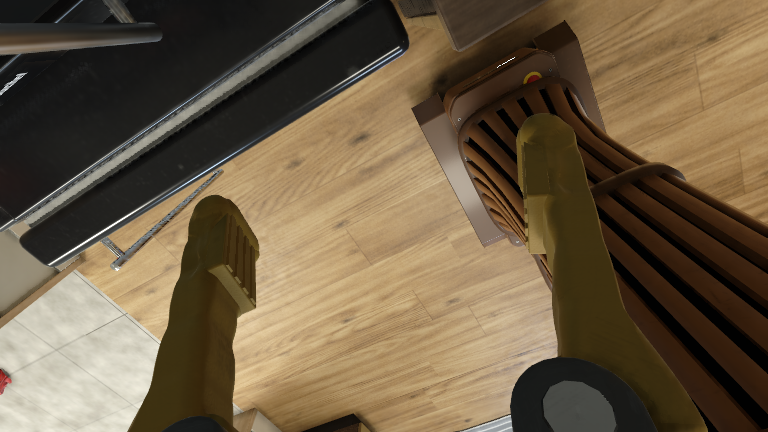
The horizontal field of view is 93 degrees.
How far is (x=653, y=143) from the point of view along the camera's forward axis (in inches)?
47.44

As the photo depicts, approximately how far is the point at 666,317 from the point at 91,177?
0.65m

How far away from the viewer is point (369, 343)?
1655 millimetres

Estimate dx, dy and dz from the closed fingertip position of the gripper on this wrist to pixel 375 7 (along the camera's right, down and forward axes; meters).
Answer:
(-0.004, -0.164, 0.170)

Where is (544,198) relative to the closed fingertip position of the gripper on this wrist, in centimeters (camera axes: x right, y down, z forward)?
(4.4, 0.6, -4.3)

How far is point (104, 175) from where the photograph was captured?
0.39 meters

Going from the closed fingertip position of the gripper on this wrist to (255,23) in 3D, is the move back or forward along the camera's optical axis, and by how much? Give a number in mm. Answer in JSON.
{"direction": "forward", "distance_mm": 172}

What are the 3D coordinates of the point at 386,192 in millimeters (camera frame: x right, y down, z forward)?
(9, -84, 1301)

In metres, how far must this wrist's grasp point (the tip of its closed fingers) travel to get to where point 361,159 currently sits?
1.13

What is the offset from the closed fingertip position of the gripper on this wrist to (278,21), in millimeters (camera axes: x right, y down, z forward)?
(-86, -153, 172)

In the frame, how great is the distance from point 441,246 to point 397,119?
51.6cm

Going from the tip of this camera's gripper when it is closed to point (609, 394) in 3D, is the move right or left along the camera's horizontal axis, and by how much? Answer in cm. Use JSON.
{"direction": "right", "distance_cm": 3.5}

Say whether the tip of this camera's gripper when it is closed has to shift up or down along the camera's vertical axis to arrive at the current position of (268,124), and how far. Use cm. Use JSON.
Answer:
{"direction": "up", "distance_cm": 7.8}

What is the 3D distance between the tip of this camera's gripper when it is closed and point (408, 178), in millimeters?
1149

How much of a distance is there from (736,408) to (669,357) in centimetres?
6.2

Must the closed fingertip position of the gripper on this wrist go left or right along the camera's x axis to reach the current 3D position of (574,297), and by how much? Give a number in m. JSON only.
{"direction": "right", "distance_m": 0.039}

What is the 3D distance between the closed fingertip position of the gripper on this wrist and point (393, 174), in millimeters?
1141

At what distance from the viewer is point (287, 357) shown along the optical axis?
170.5 cm

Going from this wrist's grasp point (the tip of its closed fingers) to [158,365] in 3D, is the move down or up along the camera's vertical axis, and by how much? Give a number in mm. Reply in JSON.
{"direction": "down", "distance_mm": 43}

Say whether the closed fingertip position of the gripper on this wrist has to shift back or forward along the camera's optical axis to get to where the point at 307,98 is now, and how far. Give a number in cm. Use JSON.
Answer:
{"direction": "forward", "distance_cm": 20.5}
